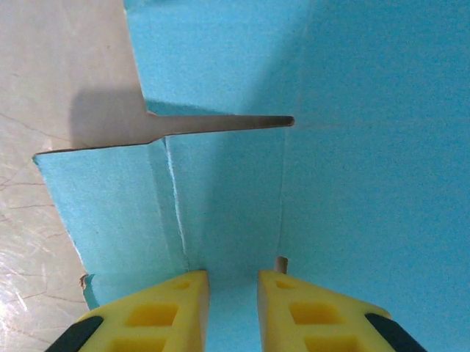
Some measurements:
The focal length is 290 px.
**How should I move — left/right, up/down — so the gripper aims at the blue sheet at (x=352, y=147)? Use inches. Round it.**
right: 1 / up: 2

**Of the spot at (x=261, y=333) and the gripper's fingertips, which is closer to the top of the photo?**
the gripper's fingertips

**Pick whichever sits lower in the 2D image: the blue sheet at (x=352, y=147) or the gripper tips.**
the gripper tips

